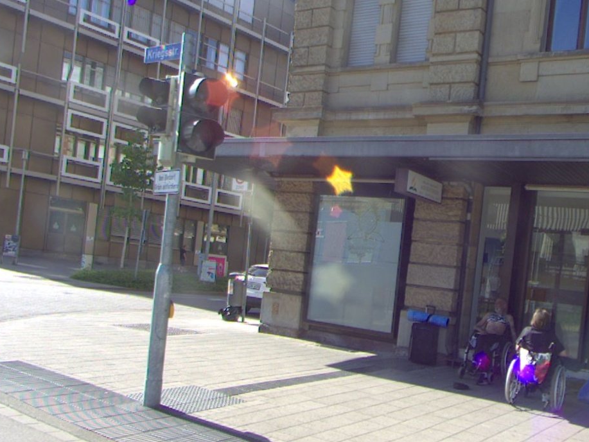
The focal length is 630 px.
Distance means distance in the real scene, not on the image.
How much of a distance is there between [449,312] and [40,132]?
33.4 metres

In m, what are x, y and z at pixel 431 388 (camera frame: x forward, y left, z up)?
(8.22, -1.83, -2.16)

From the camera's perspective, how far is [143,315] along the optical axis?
1558 centimetres

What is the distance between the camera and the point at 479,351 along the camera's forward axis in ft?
29.1

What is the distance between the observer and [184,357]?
30.8 ft

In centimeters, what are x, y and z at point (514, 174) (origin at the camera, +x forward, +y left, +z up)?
(955, -340, 71)

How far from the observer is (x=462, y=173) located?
9.95 meters

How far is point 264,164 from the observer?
11.9 m

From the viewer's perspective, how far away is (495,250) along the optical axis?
22.3 m

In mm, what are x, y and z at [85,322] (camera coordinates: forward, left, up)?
(12834, 3920, -1903)

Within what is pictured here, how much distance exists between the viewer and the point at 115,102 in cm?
4062

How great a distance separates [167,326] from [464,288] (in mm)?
5808

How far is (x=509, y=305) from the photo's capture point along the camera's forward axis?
978 cm

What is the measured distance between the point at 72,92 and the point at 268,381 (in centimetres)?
3418

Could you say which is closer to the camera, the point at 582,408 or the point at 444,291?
the point at 582,408

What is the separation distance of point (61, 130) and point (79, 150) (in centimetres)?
415

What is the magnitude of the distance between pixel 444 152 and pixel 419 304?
2.97m

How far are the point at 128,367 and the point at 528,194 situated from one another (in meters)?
6.75

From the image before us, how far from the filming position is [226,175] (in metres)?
14.0

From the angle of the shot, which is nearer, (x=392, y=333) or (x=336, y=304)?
(x=392, y=333)

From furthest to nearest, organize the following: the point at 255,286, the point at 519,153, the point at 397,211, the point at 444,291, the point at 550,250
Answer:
1. the point at 255,286
2. the point at 397,211
3. the point at 550,250
4. the point at 444,291
5. the point at 519,153

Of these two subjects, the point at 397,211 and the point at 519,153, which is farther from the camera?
the point at 397,211

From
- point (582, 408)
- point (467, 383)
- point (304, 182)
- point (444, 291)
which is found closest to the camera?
point (582, 408)
